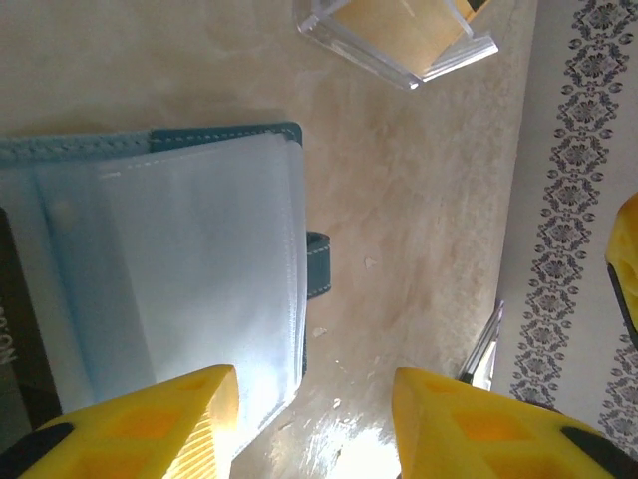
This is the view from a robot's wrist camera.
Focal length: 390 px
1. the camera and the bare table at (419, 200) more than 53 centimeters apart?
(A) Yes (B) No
(B) No
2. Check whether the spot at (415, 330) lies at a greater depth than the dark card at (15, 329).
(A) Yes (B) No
(A) Yes
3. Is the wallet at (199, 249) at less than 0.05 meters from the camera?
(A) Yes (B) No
(B) No
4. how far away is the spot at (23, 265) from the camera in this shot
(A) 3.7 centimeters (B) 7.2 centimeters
(B) 7.2 centimeters
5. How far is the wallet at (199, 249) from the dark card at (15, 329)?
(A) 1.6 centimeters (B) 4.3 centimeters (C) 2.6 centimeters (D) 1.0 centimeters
(B) 4.3 centimeters
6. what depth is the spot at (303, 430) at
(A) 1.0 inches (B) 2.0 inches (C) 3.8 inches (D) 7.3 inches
(D) 7.3 inches
